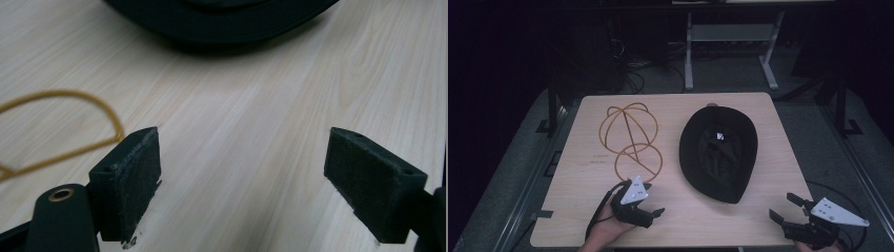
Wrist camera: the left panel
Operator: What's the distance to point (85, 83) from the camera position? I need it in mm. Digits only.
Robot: 219
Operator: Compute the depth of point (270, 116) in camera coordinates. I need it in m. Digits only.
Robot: 0.183
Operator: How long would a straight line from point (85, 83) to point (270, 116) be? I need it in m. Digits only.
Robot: 0.177
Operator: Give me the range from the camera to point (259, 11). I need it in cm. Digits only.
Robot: 21.7
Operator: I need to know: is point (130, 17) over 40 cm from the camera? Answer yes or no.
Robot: No.
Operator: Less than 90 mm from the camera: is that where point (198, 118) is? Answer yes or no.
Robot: No.
